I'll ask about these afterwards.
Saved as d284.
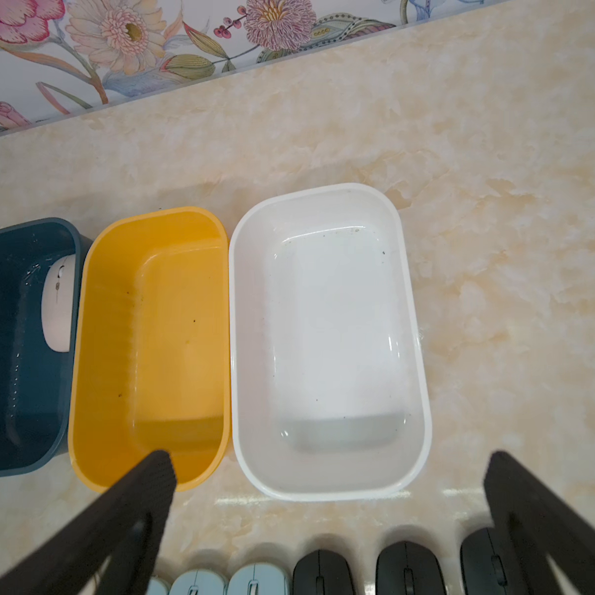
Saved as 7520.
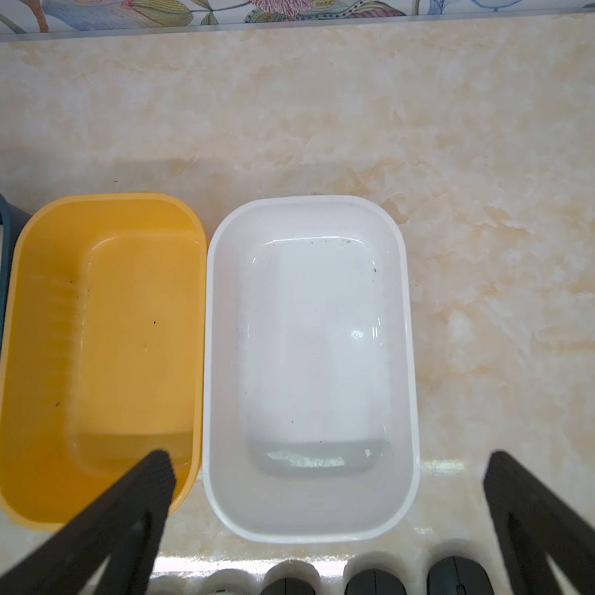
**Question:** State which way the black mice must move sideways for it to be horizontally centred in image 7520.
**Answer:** left

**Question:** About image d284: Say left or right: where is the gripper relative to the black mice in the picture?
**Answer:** left

